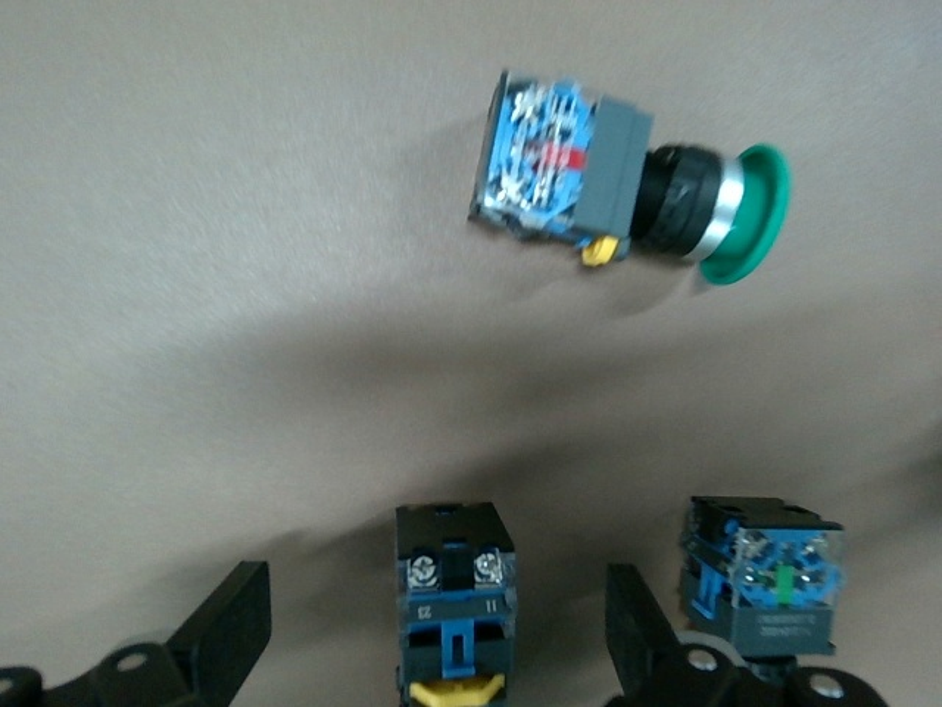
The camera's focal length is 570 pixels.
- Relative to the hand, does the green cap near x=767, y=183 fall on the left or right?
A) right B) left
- A)
